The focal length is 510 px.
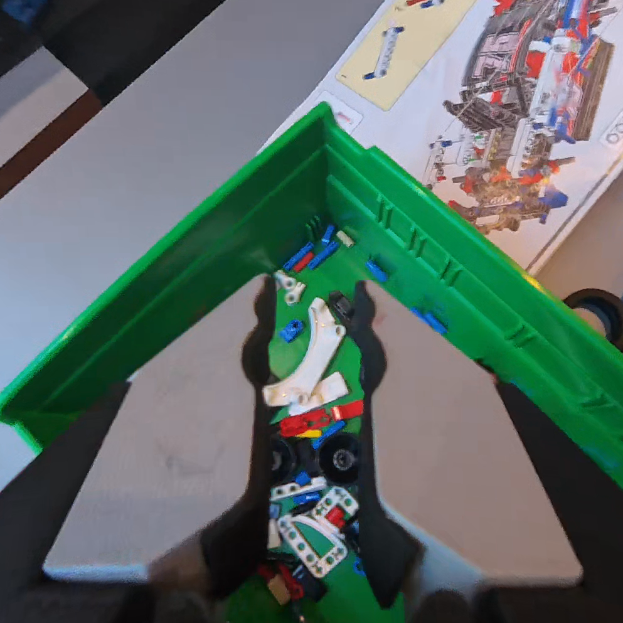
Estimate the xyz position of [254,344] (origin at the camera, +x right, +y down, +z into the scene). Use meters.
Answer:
(-0.012, 0.007, 0.105)

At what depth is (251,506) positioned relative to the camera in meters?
0.071

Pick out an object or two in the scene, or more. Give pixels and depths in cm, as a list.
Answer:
- green bin (563, 374): 24.3 cm
- curved white panel (318, 354): 31.1 cm

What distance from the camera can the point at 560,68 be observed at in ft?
1.071

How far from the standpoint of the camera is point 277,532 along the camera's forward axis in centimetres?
28.7

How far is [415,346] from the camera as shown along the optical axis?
0.103 m

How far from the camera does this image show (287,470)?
291mm

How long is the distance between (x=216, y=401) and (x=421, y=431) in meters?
0.036

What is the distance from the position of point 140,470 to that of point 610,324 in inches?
12.29

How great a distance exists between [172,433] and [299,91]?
335 mm

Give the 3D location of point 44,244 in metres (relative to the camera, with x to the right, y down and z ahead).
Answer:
(-0.186, -0.044, 0.354)

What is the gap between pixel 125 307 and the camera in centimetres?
24.2

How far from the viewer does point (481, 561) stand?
63 millimetres

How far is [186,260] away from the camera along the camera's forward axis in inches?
9.98
